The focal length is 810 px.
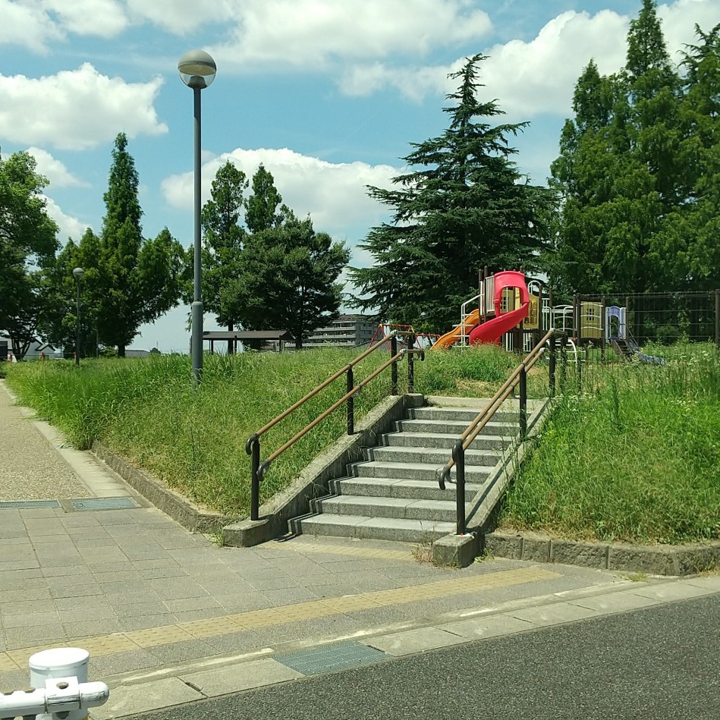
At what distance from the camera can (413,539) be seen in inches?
320

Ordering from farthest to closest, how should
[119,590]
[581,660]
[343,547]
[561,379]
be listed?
[561,379], [343,547], [119,590], [581,660]

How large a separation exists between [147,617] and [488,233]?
99.7 ft

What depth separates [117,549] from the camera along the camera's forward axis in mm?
7986

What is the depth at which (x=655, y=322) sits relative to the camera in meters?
20.7

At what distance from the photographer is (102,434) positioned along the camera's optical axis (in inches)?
564

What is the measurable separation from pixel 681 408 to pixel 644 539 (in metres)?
2.72

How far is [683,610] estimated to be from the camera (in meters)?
5.87

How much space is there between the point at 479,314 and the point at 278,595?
17367mm

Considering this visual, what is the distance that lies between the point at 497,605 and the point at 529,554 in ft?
4.80

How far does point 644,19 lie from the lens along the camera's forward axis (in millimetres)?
38596

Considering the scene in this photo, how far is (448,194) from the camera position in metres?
34.9

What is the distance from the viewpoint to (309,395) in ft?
33.1

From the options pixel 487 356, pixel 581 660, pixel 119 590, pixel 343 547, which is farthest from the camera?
pixel 487 356

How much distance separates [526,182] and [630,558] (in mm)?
30864

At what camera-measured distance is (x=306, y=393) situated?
12.0m

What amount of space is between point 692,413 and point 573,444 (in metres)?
1.64

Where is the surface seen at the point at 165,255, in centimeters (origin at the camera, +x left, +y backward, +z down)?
(1298, -5448, -700)

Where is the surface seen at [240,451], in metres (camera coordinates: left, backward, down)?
(1.46, -10.01, 1.12)

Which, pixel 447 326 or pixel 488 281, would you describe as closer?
pixel 488 281

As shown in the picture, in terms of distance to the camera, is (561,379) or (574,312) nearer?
(561,379)

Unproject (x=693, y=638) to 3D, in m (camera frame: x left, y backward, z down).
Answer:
(-2.14, -5.22, 1.79)
